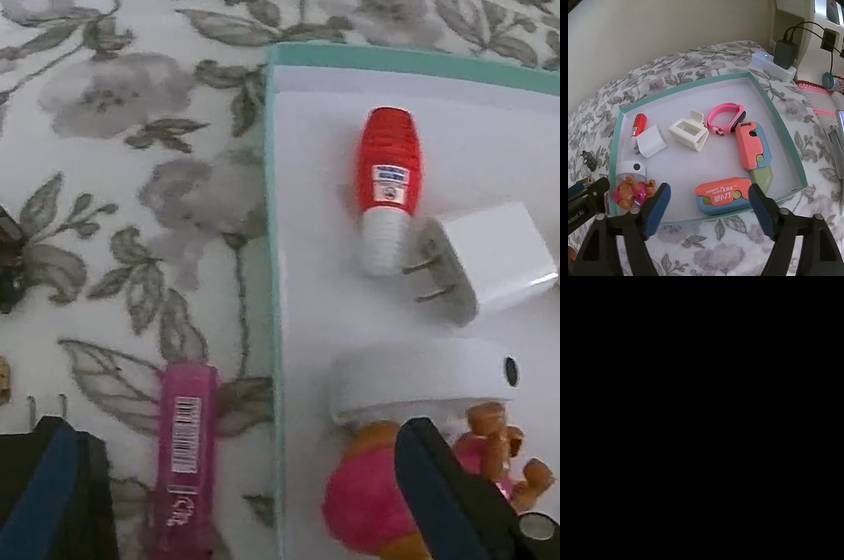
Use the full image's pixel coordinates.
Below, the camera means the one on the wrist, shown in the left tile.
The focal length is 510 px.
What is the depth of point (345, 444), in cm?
17.3
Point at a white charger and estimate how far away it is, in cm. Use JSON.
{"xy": [492, 268], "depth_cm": 16.7}
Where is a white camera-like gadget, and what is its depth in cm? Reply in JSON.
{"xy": [433, 376], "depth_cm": 13.6}
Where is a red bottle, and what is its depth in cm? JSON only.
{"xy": [388, 186], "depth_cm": 18.8}
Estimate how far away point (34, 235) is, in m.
0.207
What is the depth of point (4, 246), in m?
0.174
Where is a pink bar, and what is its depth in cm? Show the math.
Location: (187, 483)
Edge pixels: (156, 475), (213, 476)
Size in pixels = sqrt((213 - 156)^2 + (476 - 475)^2) = 57 px
Actual size: about 1.9 cm
Depth = focal length * actual size / size in pixels = 510 * 1.9 / 57 = 17.0 cm
